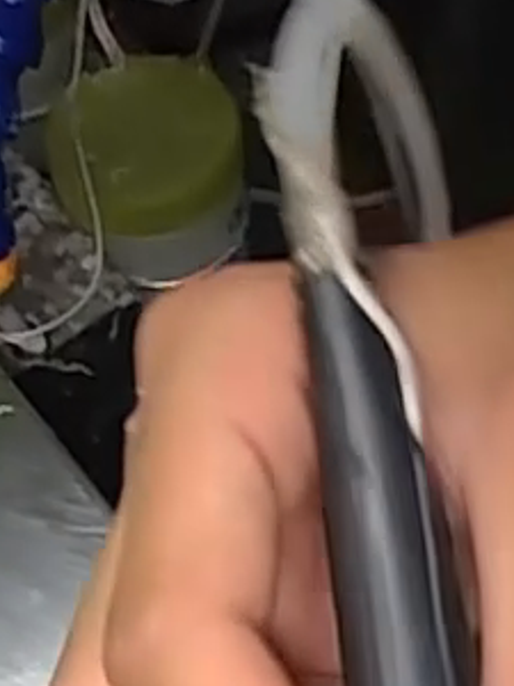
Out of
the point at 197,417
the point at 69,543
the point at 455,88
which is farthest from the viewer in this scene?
the point at 455,88

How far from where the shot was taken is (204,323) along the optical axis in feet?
0.541

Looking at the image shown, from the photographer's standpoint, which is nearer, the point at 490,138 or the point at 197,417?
the point at 197,417

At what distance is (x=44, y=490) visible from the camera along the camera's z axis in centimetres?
38.7

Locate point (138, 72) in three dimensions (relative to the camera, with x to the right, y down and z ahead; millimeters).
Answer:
(-46, -104, 505)

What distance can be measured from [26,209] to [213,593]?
382mm

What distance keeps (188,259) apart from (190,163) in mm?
44

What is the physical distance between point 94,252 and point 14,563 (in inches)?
6.14

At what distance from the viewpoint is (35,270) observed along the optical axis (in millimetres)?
496

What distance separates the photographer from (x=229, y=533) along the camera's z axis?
14.7cm

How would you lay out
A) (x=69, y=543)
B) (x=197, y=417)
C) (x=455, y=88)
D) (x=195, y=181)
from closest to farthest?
(x=197, y=417) → (x=69, y=543) → (x=195, y=181) → (x=455, y=88)

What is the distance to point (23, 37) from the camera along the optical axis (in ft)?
1.214

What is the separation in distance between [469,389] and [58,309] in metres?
0.341

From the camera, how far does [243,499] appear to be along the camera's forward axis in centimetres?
15.0

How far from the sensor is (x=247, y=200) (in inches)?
20.70

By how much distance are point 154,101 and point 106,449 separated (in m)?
0.156

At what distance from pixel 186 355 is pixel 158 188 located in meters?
0.328

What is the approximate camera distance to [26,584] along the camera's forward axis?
374 millimetres

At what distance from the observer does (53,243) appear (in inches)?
19.63

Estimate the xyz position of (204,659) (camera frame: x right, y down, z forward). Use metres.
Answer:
(-0.006, 0.035, 0.138)

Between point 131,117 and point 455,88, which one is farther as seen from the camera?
point 455,88

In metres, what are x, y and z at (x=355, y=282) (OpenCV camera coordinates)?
(0.012, -0.007, 0.150)
